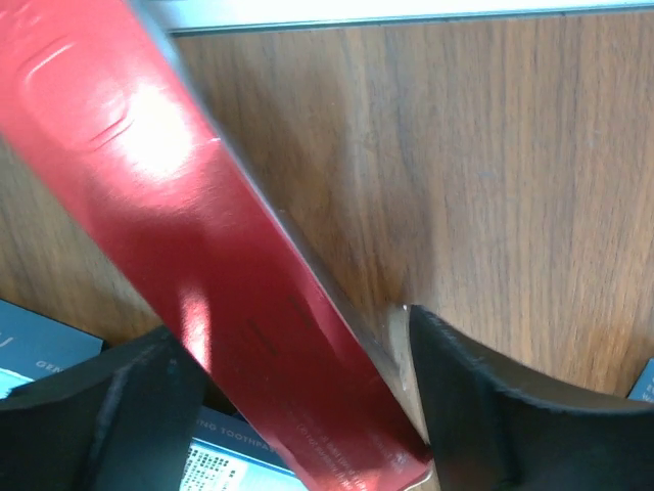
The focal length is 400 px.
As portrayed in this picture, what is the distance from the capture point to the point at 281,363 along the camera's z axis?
10.3cm

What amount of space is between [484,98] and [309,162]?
65mm

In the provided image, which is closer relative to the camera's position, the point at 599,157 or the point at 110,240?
the point at 110,240

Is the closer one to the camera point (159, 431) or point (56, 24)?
point (56, 24)

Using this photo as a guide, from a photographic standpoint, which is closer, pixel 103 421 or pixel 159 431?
pixel 103 421

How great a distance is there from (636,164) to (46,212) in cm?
21.4

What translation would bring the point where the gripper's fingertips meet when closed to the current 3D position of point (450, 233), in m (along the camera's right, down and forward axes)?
(0.052, -0.030, 0.003)

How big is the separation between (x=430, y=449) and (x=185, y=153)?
10.6 centimetres

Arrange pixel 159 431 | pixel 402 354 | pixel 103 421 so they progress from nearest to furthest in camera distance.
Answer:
1. pixel 103 421
2. pixel 159 431
3. pixel 402 354

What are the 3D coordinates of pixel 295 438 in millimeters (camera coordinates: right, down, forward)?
(-10, 52, 110)

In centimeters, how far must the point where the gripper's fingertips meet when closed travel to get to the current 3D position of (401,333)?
3.9

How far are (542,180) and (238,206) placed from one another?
11.6 cm

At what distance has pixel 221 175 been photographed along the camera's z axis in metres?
0.089

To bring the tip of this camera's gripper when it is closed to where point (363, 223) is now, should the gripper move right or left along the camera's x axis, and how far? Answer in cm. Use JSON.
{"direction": "right", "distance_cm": 1.9}

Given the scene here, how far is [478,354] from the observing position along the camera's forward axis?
0.096 m

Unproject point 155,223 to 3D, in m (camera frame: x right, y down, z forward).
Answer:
(-0.040, -0.006, 0.090)

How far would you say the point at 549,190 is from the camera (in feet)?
0.490

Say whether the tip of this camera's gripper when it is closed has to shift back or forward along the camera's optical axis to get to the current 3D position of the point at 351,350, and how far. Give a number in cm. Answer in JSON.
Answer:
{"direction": "back", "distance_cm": 4.3}

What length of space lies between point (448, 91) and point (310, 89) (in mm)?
47

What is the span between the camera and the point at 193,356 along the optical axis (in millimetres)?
100

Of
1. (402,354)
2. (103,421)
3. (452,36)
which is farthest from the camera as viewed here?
(402,354)

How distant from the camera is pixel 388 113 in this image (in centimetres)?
13.6

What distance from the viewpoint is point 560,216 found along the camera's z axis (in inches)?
6.01

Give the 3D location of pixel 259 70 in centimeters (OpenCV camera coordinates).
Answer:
(-2.4, -5.8, 12.8)

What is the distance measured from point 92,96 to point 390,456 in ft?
0.388

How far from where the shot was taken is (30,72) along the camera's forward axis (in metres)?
0.078

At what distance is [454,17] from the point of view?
0.130 m
